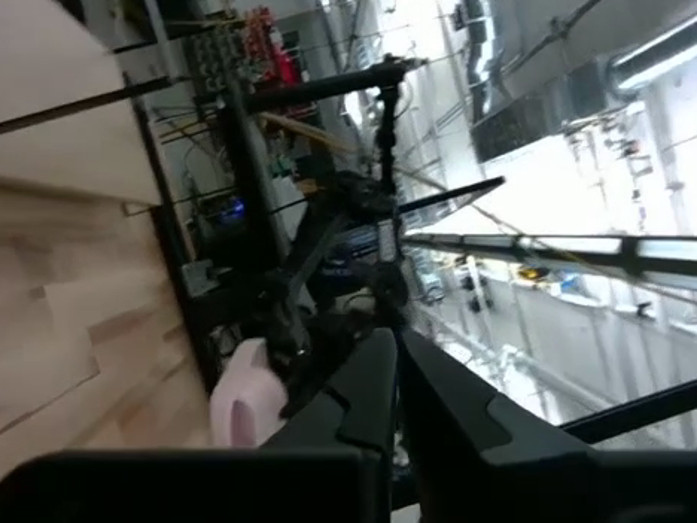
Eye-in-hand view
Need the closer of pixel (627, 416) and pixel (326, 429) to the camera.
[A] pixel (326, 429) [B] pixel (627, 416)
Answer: [A] pixel (326, 429)
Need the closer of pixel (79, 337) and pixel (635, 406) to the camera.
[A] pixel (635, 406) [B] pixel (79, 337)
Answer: [B] pixel (79, 337)
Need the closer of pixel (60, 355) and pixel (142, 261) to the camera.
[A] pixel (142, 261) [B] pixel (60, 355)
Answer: [B] pixel (60, 355)
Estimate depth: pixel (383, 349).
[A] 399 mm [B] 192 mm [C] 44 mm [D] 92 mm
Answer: [D] 92 mm
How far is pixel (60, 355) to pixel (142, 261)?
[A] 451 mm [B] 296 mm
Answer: [B] 296 mm
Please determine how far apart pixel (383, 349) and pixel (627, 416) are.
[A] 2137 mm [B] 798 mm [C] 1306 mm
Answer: [B] 798 mm
